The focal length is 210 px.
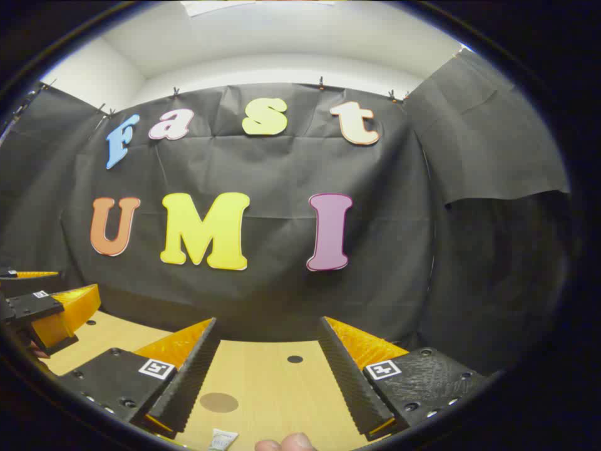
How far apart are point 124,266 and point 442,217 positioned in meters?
1.316

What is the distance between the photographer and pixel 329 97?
0.924m

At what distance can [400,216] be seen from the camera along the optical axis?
0.776 meters

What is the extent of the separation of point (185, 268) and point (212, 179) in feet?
1.299

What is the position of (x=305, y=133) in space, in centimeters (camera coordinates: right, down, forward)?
(3.4, -47.0, 83.0)

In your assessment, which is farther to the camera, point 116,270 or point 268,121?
point 268,121

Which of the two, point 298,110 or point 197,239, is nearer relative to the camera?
point 197,239

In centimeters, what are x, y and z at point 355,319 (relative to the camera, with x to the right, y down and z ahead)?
(23.5, 41.8, 71.0)

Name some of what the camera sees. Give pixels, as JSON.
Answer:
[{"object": "coaster", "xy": [218, 402]}, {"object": "toothpaste", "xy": [223, 440]}]

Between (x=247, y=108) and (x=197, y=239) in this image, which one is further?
(x=247, y=108)

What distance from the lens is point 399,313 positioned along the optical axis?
2.267 ft

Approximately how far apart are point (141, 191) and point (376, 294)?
1055mm

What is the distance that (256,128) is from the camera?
0.791 metres

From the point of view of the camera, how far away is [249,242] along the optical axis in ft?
2.262

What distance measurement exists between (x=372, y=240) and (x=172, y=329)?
892 millimetres

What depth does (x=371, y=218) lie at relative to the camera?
764 millimetres

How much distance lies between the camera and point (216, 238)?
2.208 ft

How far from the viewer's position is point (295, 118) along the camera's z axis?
33.18 inches
